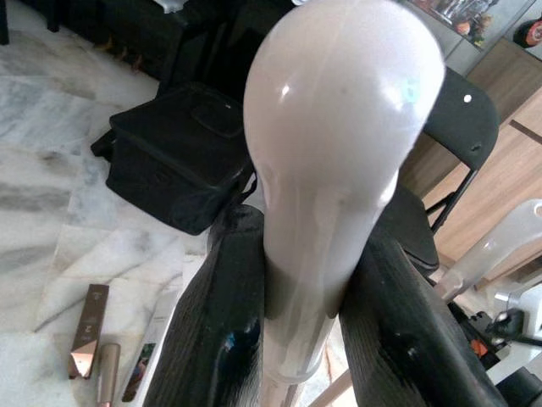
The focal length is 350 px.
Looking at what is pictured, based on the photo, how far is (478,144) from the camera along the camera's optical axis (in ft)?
3.102

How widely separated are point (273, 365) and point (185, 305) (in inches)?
2.31

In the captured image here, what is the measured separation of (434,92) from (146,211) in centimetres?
105.1

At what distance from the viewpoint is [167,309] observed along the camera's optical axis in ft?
2.867

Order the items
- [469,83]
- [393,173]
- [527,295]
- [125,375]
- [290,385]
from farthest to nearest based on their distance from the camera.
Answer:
[469,83] → [125,375] → [527,295] → [290,385] → [393,173]

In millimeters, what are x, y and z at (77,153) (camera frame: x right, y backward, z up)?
(-609, -1056, 153)

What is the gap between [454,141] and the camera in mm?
952

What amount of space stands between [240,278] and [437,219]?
3.583 feet

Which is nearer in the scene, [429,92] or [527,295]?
[429,92]

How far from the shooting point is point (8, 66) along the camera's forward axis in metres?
1.159

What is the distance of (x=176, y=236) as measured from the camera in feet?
3.382

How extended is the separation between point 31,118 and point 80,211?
0.383 meters

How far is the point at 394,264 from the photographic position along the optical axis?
0.069 m

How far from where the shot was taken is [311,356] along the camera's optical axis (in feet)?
0.340

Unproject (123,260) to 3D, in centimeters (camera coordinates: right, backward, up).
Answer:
(-40.2, -90.8, -15.2)

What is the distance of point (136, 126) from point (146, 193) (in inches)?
7.51

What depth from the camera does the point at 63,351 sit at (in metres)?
0.726

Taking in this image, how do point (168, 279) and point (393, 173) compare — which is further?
point (168, 279)

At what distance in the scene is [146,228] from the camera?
1000 millimetres

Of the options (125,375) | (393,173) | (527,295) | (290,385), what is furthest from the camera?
(125,375)

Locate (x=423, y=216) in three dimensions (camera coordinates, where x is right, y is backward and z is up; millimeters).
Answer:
(432, -1004, -39)

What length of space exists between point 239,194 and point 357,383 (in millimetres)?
1099

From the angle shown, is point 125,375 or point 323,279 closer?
point 323,279
